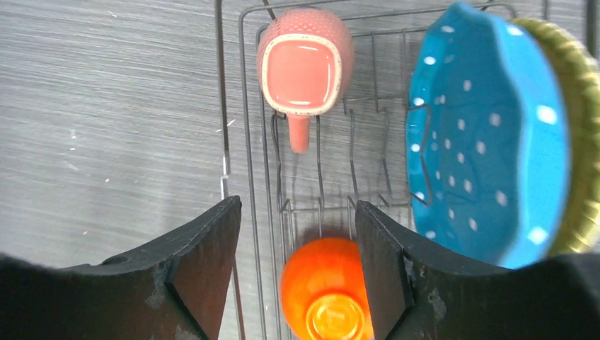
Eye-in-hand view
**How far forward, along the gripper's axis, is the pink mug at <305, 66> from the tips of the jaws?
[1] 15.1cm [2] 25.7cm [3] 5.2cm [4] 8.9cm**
4

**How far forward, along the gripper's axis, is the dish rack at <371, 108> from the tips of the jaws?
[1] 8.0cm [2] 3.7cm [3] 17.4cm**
3

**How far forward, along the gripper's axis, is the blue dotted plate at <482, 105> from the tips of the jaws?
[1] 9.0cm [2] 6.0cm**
2

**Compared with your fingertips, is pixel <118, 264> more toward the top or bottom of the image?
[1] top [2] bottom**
2

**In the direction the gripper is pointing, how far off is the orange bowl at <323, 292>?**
0.5cm

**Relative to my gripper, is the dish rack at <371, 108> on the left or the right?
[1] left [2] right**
2

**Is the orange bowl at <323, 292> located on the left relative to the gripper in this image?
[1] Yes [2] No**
2

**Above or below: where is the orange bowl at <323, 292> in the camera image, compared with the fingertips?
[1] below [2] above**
1

